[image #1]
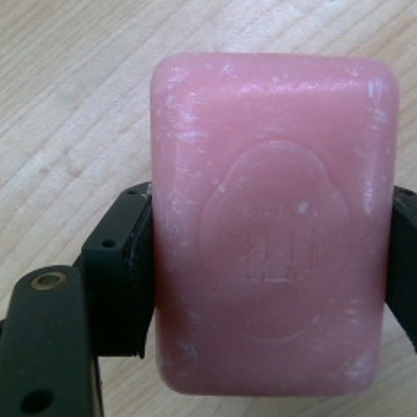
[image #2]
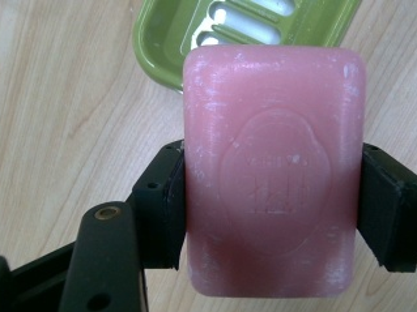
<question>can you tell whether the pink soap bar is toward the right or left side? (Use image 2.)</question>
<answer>right</answer>
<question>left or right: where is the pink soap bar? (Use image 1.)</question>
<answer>right</answer>
